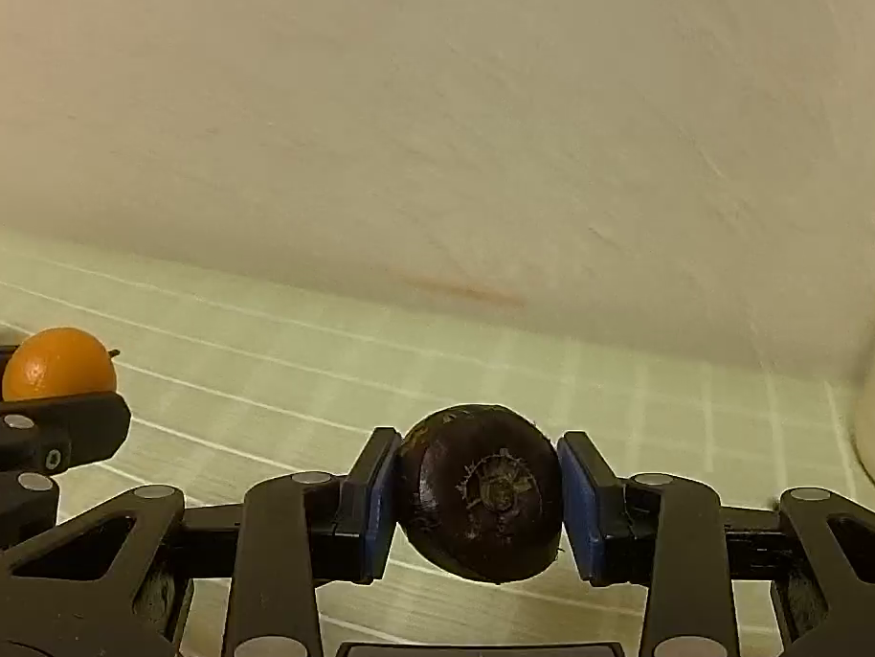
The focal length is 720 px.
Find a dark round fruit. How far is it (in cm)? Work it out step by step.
Position in the image: (479, 481)
Opposite edges: (478, 405), (478, 579)
Apparent size = 579 - 405 = 174 px
True size ≈ 3.2 cm
Depth = focal length * true size / apparent size = 720 * 3.2 / 174 = 13.2 cm
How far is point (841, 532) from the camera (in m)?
0.079
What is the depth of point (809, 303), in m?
0.397
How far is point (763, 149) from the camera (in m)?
0.365
